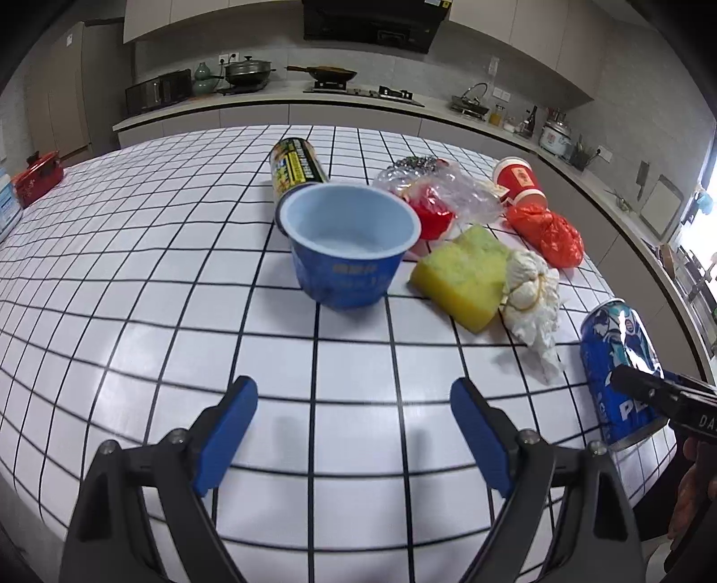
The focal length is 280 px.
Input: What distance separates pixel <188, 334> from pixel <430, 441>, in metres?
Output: Just about 0.151 m.
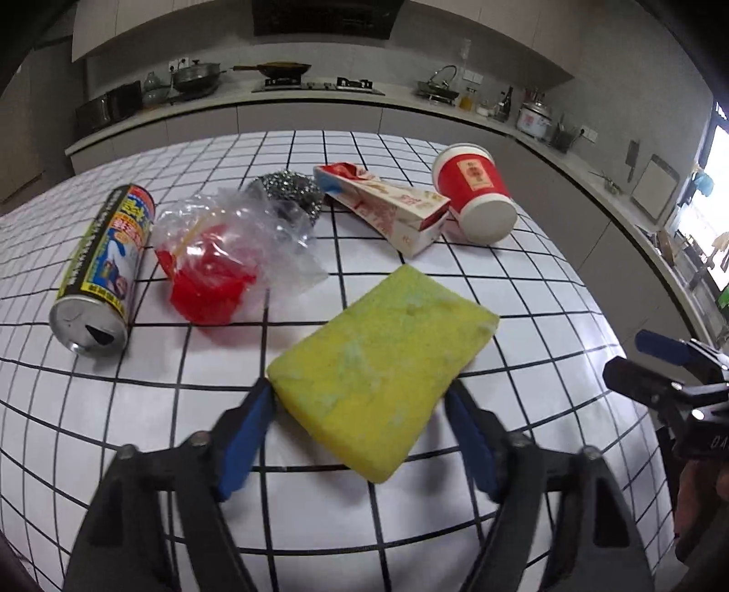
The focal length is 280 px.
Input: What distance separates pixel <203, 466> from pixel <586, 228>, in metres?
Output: Just about 1.512 m.
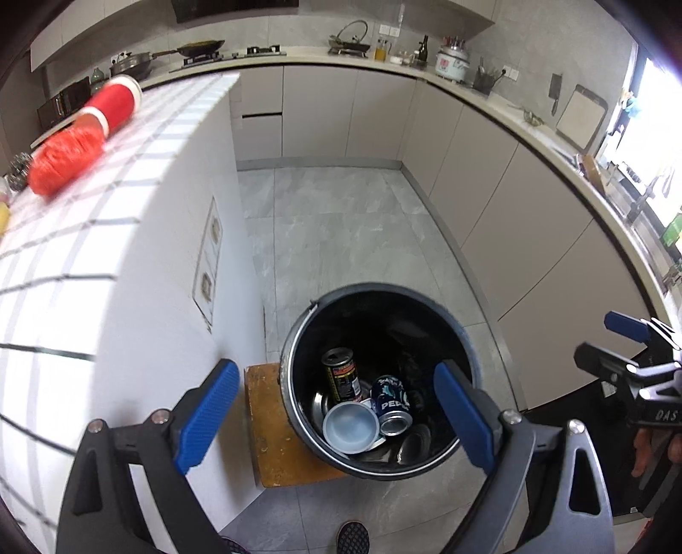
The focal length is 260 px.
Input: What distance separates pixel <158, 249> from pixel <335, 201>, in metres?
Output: Just about 1.462 m.
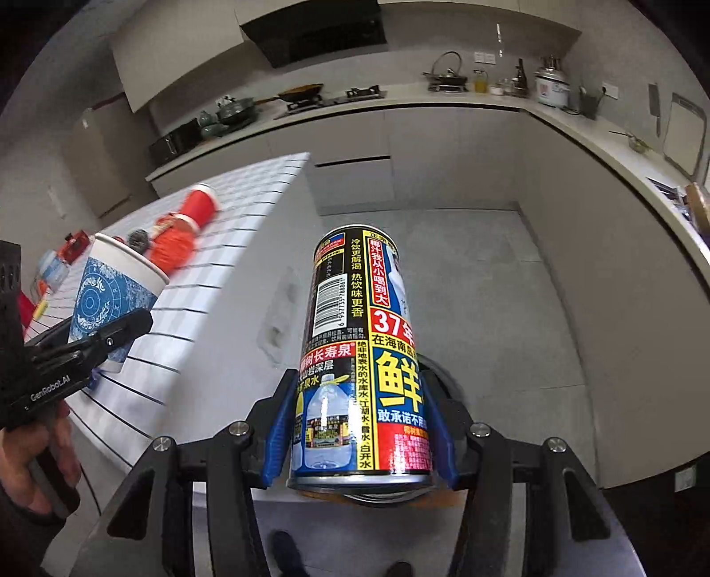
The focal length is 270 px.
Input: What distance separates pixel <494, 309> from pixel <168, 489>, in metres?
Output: Just about 1.360 m.
